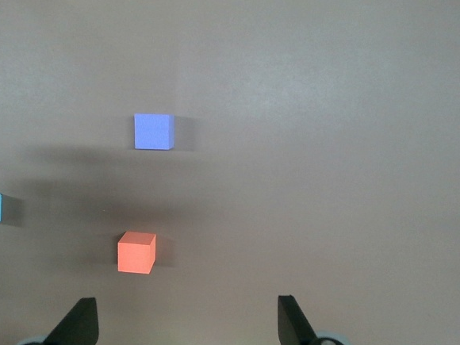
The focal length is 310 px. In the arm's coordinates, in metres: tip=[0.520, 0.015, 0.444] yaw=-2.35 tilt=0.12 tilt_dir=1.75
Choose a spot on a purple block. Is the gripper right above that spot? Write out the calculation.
Purple block: pixel (152, 132)
Going straight down, the gripper lands at: (216, 171)
Offset right in the picture ≈ -0.106 m
Offset up in the picture ≈ 0.080 m
Picture right, in the arm's axes = (cos(yaw), sin(yaw)) = (cos(-2.35), sin(-2.35)) = (-0.703, -0.711)
Picture up, in the arm's axes = (-sin(yaw), cos(yaw)) = (0.711, -0.703)
Move = offset right * picture right + offset up * picture up = -0.106 * (-0.703, -0.711) + 0.080 * (0.711, -0.703) = (0.131, 0.019) m
Goal = tip + move = (0.520, 0.015) + (0.131, 0.019) = (0.651, 0.034) m
Distance to move = sqrt(0.131^2 + 0.019^2) = 0.132 m
Lined up (within 0.02 m)? 0.132 >= 0.02, so no
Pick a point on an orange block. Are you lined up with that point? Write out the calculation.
Orange block: pixel (137, 252)
Going straight down, the gripper lands at: (216, 171)
Offset right in the picture ≈ -0.149 m
Offset up in the picture ≈ -0.145 m
Picture right, in the arm's axes = (cos(yaw), sin(yaw)) = (cos(-2.35), sin(-2.35)) = (-0.703, -0.711)
Picture up, in the arm's axes = (-sin(yaw), cos(yaw)) = (0.711, -0.703)
Move = offset right * picture right + offset up * picture up = -0.149 * (-0.703, -0.711) + (-0.145) * (0.711, -0.703) = (0.002, 0.208) m
Goal = tip + move = (0.520, 0.015) + (0.002, 0.208) = (0.522, 0.223) m
Distance to move = sqrt(0.002^2 + 0.208^2) = 0.208 m
Lined up (within 0.02 m)? 0.208 >= 0.02, so no
